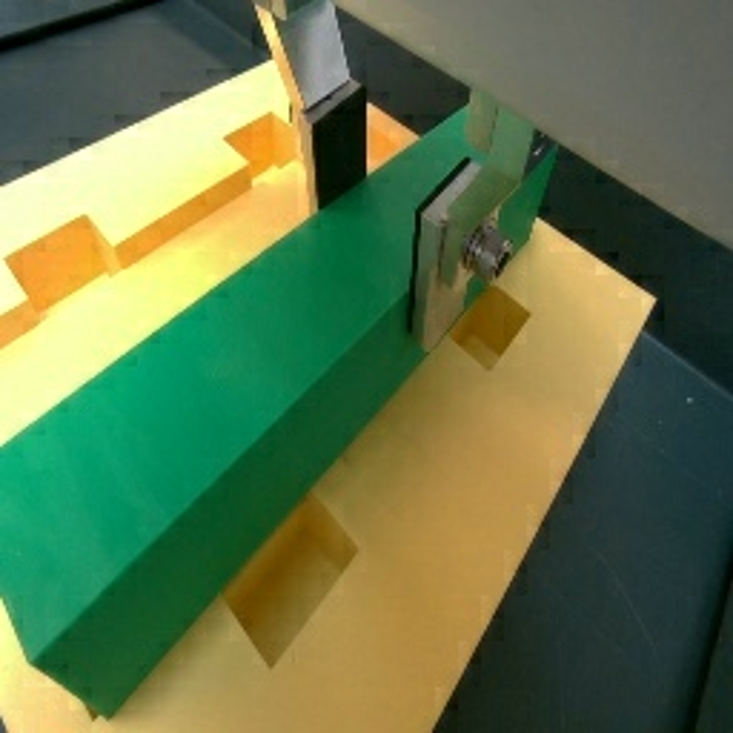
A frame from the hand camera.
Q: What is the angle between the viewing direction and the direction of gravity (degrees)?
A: 40
